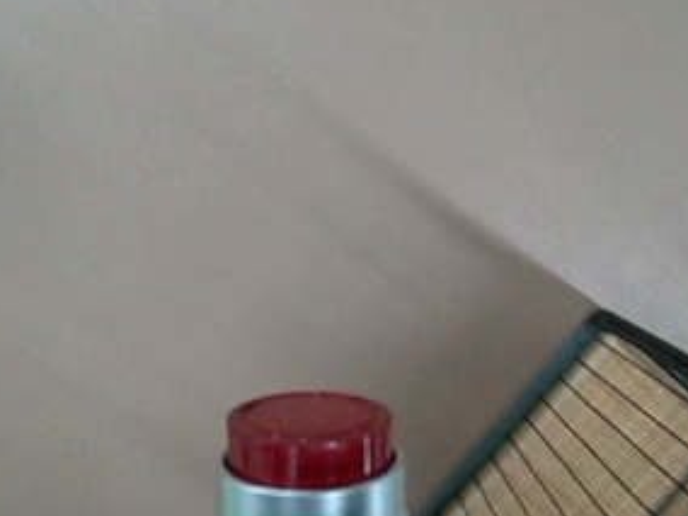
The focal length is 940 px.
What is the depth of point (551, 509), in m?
0.385
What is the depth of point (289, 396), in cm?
15.5
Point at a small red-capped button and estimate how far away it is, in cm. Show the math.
Position in the image: (306, 442)
Endpoints: (228, 440), (393, 440)
Apparent size = 393 - 228 = 165 px
Actual size ≈ 2.4 cm
Depth = focal length × actual size / apparent size = 940 × 2.4 / 165 = 13.7 cm
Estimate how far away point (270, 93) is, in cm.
42.1
